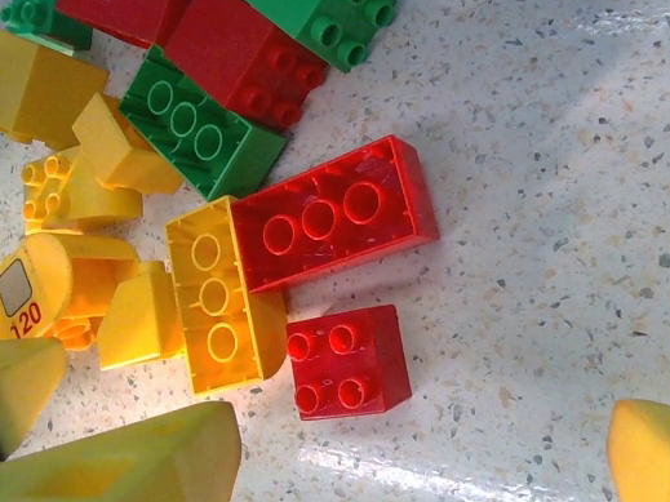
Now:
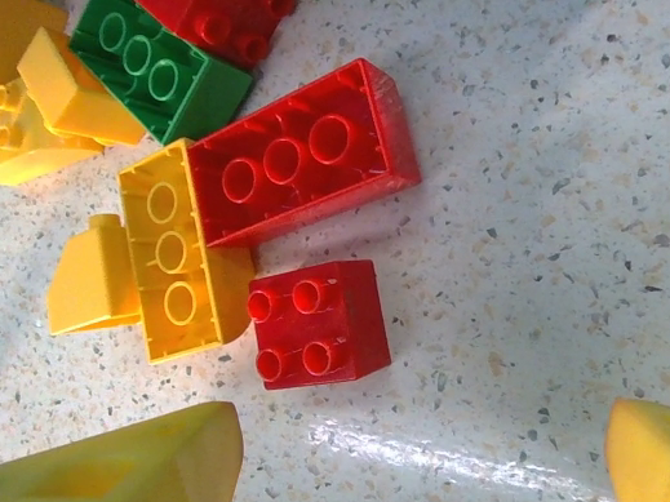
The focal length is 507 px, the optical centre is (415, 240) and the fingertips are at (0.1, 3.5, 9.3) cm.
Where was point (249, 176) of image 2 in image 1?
[288, 231]
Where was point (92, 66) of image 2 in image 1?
[140, 127]
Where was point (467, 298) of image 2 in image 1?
[480, 339]
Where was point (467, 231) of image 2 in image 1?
[480, 281]
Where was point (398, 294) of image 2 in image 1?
[418, 335]
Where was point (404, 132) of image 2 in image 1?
[424, 194]
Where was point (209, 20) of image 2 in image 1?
[255, 95]
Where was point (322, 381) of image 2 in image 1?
[354, 413]
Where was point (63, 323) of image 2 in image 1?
[113, 359]
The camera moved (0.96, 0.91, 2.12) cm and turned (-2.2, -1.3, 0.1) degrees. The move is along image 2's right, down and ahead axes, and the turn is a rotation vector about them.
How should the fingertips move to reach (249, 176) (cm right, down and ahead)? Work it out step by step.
Same point in image 1: (288, 231)
Lens distortion: small
Without the rotation = (288, 231) rotated by (2.2, 1.3, -0.1) degrees = (300, 212)
Parallax in x = 300 - 249 = 51 px
Pixels from centre = 300 - 415 = -115 px
Depth = (focal length * move right - pixels from centre * move ahead) / parallax = (507 * 0.96 - (-115) * 2.12) / 51 = (486.72 - (-243.8)) / 51 = 730.52 / 51 = 14.3 cm
Right of the camera = (x - centre x) * depth / focal length = (249 - 415) * 14.3 / 507 = -4.7 cm
Down from the camera = (y - centre y) * depth / focal length = (176 - 240) * 14.3 / 507 = -1.8 cm
From the fingertips = (right, down, depth) - fingertips = (-4.7, -1.8, 14.3) - (0.1, 3.5, 9.3) = (-4.8, -5.3, 5.0) cm
Would closing now pinch that exact spot? no
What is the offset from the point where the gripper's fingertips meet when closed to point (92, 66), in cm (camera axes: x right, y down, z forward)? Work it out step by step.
Same point in image 1: (140, 127)
Lens distortion: small
Without the rotation = (140, 127) rotated by (2.2, 1.3, -0.1) degrees = (152, 108)
Parallax in x = 152 - 92 = 60 px
Pixels from centre = 152 - 415 = -263 px
Depth = (focal length * move right - pixels from centre * move ahead) / parallax = (507 * 0.96 - (-263) * 2.12) / 60 = (486.72 - (-557.56)) / 60 = 1044.28 / 60 = 17.4 cm
Right of the camera ≈ -11.3 cm
Down from the camera ≈ -6.0 cm
From the fingertips = (right, down, depth) - fingertips = (-11.3, -6.0, 17.4) - (0.1, 3.5, 9.3) = (-11.4, -9.5, 8.1) cm
Would closing now pinch that exact spot? no
